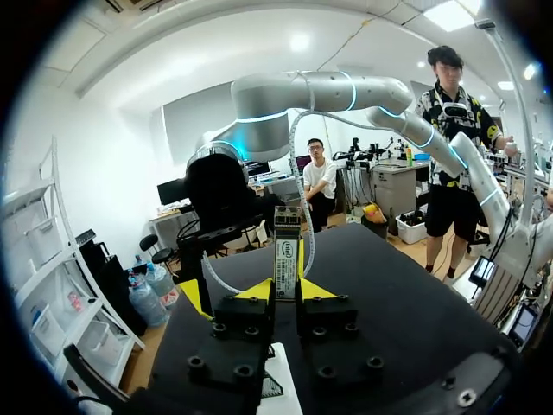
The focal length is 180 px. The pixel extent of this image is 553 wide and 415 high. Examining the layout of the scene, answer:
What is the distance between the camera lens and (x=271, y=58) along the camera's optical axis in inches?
75.57

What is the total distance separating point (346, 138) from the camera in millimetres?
2902

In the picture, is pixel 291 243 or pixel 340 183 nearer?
pixel 291 243

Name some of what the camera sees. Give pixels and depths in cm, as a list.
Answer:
- module (287, 249): 9.8 cm

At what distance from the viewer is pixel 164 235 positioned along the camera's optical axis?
99.67 inches

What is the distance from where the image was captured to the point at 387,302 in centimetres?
30.6

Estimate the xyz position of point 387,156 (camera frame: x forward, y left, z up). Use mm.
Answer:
(2589, -1710, 905)

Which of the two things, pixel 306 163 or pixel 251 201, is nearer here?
pixel 251 201

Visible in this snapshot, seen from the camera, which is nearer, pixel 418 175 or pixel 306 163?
pixel 418 175

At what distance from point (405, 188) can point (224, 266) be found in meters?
1.916

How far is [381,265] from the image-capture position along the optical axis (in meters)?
0.422

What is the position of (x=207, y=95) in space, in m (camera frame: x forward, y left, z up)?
(2.407, 1.295, 1.945)

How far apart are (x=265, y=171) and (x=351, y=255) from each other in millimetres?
2408

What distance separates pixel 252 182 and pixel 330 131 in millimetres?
1606

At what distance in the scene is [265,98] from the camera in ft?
0.844

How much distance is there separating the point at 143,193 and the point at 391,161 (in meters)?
3.680

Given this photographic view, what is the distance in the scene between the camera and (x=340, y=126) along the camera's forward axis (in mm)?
2843

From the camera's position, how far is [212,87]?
7.793 ft
